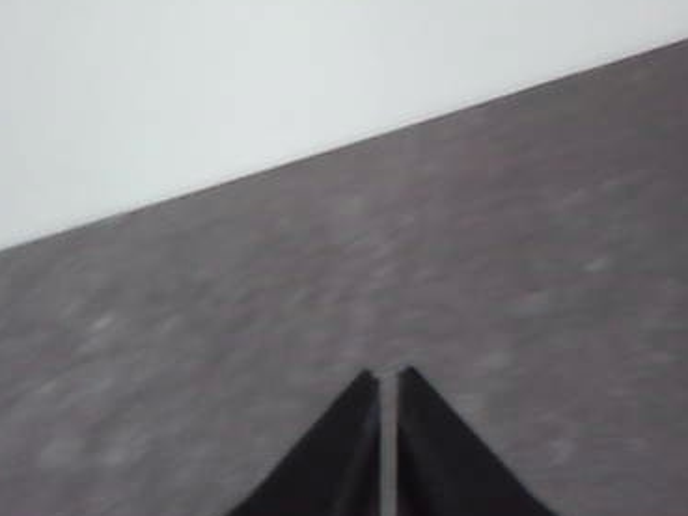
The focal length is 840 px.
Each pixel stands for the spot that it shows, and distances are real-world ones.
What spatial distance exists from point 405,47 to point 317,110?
108mm

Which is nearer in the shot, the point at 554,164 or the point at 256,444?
the point at 256,444

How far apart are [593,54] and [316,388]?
39.3cm

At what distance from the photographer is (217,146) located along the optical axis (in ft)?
2.743

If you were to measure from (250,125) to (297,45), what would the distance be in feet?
0.327

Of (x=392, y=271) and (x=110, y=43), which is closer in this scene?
(x=392, y=271)

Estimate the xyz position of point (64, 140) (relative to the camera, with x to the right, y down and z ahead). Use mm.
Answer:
(-284, -120, 866)

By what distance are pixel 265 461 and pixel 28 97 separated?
20.58 inches

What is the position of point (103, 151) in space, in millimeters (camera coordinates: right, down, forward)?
(-245, -109, 865)

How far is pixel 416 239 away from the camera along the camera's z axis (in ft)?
2.000

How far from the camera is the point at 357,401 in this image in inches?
4.41

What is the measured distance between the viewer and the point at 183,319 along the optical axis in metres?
0.658

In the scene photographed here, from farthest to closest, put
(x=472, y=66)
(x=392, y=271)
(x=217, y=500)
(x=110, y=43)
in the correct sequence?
(x=110, y=43) > (x=472, y=66) > (x=392, y=271) > (x=217, y=500)

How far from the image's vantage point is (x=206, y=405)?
1.819 ft

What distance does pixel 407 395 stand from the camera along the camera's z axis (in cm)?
11.5

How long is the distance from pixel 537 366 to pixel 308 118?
418mm

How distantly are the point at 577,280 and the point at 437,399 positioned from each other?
406 millimetres

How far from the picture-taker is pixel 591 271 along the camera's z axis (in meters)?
0.499

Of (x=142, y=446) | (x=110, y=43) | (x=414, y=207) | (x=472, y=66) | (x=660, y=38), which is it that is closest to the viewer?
(x=142, y=446)

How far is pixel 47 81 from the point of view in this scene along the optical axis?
82.9 cm

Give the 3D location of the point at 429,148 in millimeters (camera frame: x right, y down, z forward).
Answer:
(74, -95, 720)

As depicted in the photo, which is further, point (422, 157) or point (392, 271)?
point (422, 157)

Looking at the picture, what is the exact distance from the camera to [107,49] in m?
0.798
